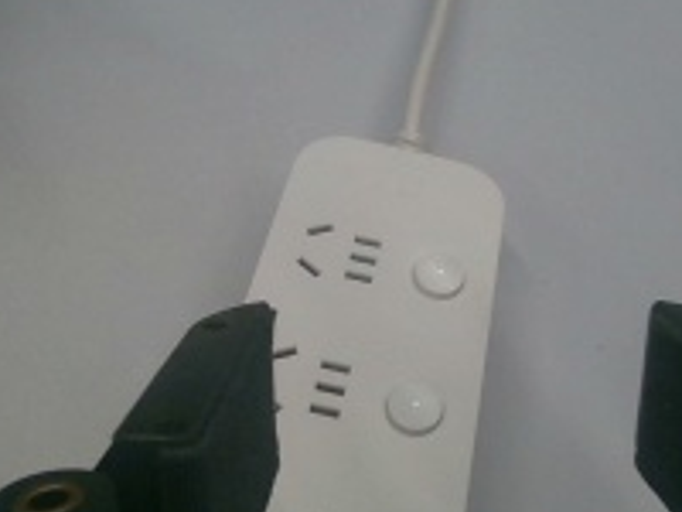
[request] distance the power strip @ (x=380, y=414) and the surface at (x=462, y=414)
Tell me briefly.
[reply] 2.1 cm or so.
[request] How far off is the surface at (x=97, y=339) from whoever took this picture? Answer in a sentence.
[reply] Its depth is about 22.7 cm.
